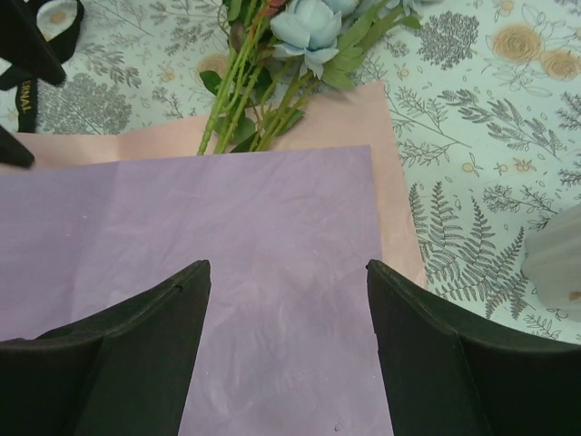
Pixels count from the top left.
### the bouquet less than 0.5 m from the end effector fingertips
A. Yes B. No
A

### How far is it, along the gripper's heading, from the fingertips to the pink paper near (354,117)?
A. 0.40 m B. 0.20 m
B

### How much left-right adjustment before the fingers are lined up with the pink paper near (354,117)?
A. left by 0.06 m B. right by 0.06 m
B

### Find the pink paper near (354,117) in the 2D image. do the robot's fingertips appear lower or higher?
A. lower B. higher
A

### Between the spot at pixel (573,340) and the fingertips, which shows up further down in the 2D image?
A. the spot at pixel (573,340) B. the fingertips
A

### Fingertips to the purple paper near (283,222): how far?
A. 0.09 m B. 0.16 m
B

